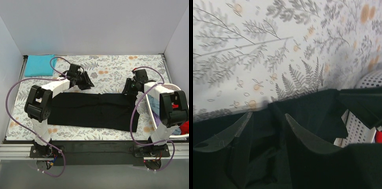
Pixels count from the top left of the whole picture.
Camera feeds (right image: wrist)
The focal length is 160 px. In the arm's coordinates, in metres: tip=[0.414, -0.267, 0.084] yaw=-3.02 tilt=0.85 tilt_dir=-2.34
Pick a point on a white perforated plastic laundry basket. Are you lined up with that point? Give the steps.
White perforated plastic laundry basket: at (379, 77)
Going straight down, the gripper lands at: (232, 96)
Error right in the picture ≈ 0.405 m
Error up in the picture ≈ -0.034 m (measured parallel to the ground, though from here the point appears above the landing spot)
Picture right, in the arm's axes = (cos(yaw), sin(yaw)) = (cos(-3.02), sin(-3.02)) = (-0.993, -0.121)
Picture up, in the arm's axes = (-sin(yaw), cos(yaw)) = (0.121, -0.993)
Move = error right × picture right + error up × picture up = 0.405 × (-0.993, -0.121) + (-0.034) × (0.121, -0.993) = (-0.406, -0.015) m
Target = tip + move = (0.414, -0.267) + (-0.406, -0.015) = (0.008, -0.282) m
Length of the move = √((-0.406)² + (-0.015)²) = 0.406 m
Lined up (within 0.02 m)? 0.406 ≥ 0.02, so no
